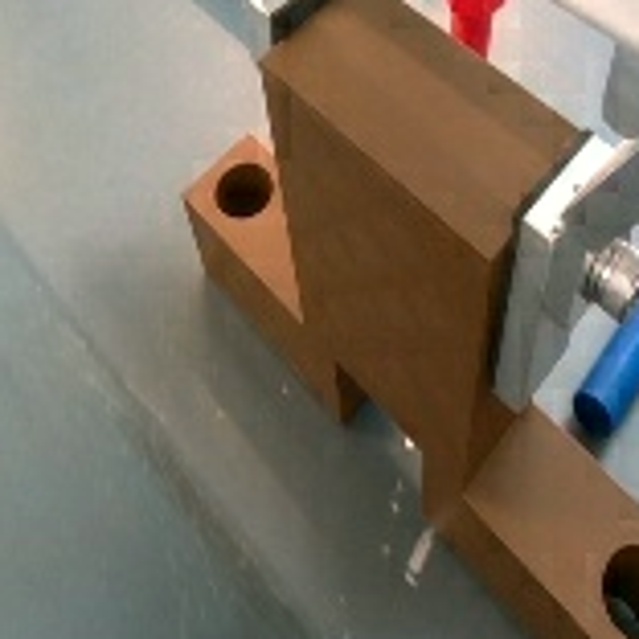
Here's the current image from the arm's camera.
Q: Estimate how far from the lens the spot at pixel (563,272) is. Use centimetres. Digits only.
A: 10.8
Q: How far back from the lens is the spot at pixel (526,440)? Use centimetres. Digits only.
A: 16.8
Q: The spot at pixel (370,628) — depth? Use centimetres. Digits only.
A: 18.0
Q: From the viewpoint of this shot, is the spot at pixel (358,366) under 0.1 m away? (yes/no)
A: no
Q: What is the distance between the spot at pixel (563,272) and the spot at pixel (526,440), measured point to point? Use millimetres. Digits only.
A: 69
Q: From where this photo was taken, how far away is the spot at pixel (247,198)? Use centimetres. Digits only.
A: 23.6
